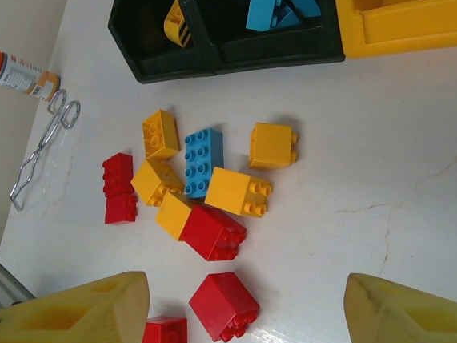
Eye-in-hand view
Operator: Stretching a string straight from the camera to each, which of the yellow lego near (x=176, y=19) or the red lego near (x=224, y=304) needs more string?
Robot: The yellow lego
Operator: If a loop walks image rows from top to bottom, which of the red lego near (x=224, y=304) or the yellow lego near (x=176, y=19) does it hit last?
Robot: The red lego
